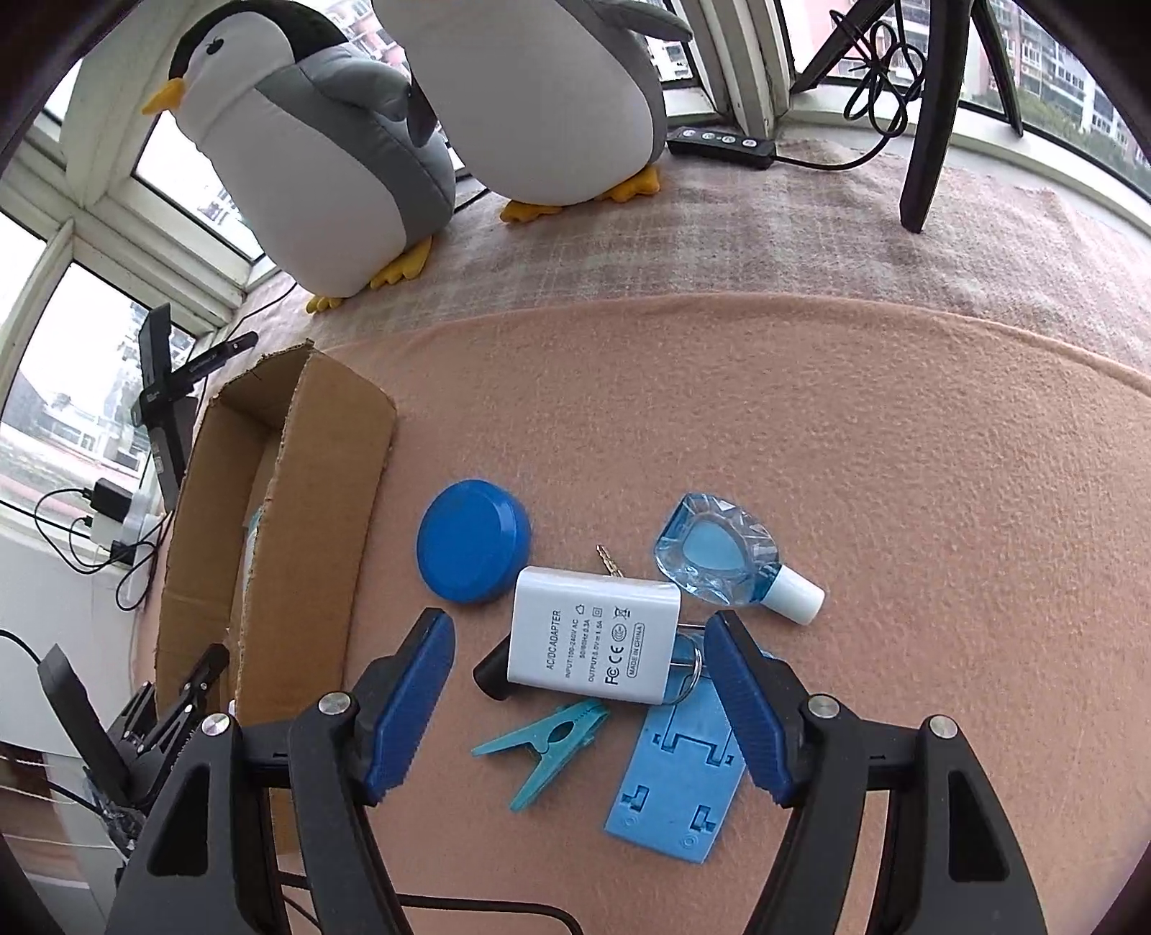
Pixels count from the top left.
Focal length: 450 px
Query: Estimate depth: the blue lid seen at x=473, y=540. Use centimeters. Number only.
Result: 16.6
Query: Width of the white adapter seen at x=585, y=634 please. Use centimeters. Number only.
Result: 4.6
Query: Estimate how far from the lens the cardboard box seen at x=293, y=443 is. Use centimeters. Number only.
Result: 15.8
